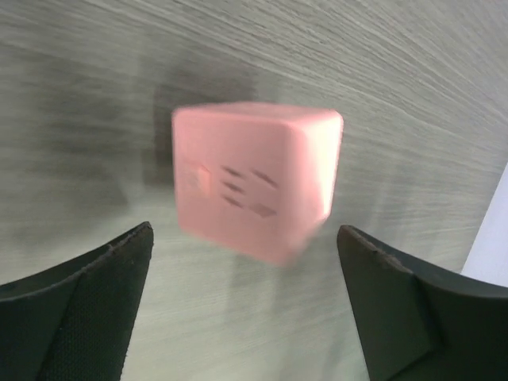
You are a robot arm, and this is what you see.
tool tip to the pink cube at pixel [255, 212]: 2.5cm
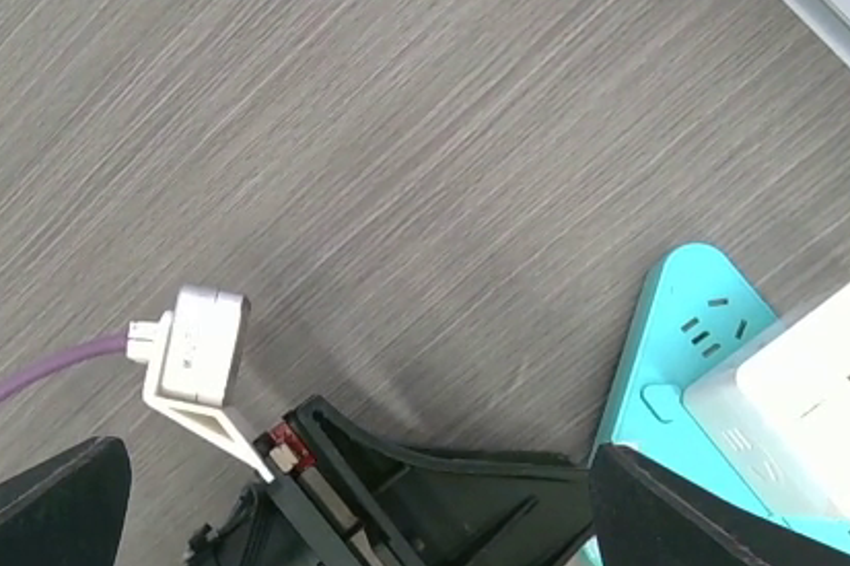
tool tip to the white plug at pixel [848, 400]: 17.9cm
